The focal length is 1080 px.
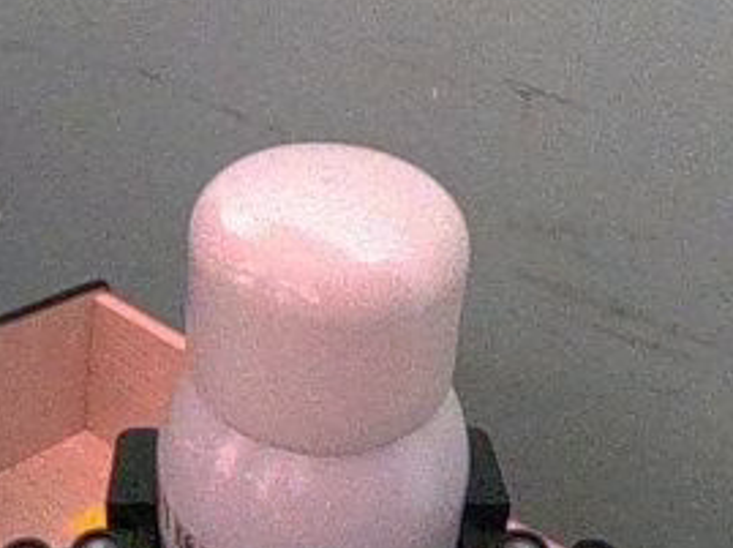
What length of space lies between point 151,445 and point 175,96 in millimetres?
299

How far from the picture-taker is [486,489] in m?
0.15

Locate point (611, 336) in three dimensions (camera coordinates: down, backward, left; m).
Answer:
(0.018, -0.349, -0.075)

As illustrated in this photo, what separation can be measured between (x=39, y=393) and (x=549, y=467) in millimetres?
171

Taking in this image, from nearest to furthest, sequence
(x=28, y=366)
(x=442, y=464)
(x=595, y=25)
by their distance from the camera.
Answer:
1. (x=442, y=464)
2. (x=595, y=25)
3. (x=28, y=366)

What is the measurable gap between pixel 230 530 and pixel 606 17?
228mm

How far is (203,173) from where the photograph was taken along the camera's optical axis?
0.43m

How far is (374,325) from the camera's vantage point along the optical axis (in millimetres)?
117

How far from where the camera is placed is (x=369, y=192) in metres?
0.12

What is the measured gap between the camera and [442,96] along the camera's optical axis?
1.169 feet

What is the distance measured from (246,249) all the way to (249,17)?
0.30 metres

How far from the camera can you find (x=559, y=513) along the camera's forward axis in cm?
38.1

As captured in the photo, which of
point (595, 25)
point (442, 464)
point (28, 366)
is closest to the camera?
point (442, 464)

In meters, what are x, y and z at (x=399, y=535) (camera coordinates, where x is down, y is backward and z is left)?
(0.031, -0.133, -0.003)

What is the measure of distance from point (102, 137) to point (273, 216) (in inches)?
14.51

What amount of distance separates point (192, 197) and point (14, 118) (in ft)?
0.40

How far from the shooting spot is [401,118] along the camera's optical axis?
0.37m

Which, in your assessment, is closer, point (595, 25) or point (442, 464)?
point (442, 464)

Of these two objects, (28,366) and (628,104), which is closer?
(628,104)

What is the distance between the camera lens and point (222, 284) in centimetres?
12.0

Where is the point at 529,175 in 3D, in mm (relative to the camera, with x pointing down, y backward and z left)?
(-32, -347, -51)

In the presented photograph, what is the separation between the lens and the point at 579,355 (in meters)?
0.36
